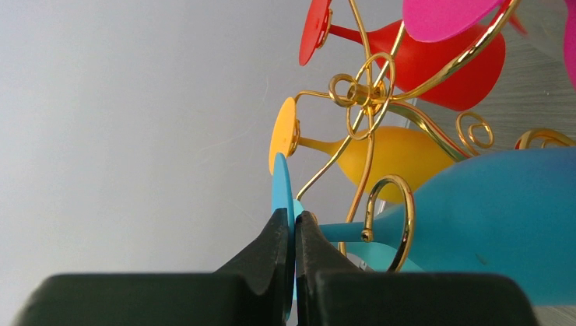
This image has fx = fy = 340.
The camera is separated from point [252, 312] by 5 centimetres.
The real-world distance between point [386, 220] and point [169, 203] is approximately 61 centimetres.
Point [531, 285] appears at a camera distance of 14 centimetres.
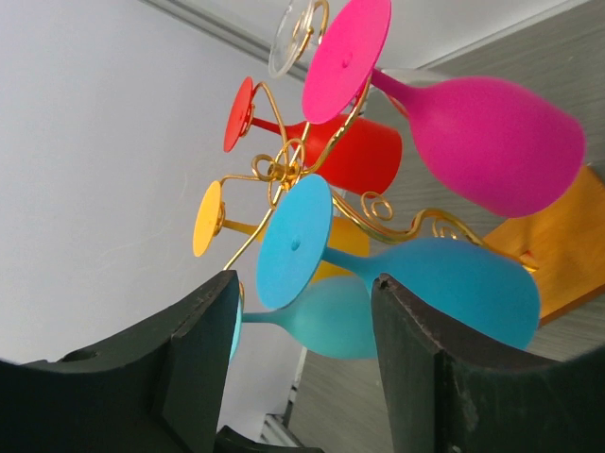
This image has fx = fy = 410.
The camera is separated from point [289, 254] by 22 centimetres.
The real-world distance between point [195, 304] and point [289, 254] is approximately 11 centimetres.
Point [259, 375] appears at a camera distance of 86 centimetres.
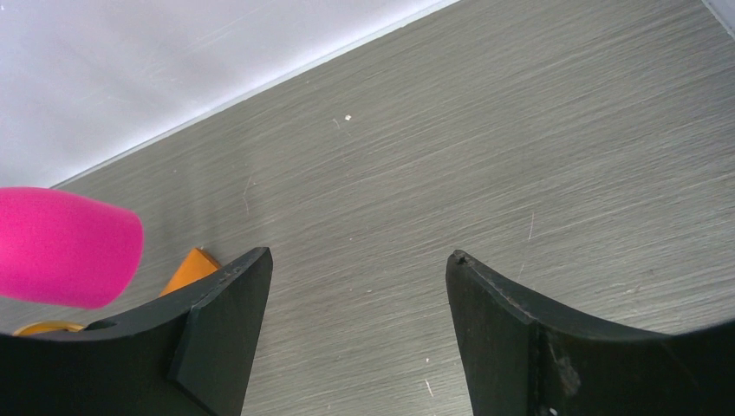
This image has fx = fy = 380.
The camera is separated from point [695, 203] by 33 centimetres.
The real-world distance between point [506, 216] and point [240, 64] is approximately 42 centimetres.
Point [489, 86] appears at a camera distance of 43 centimetres.
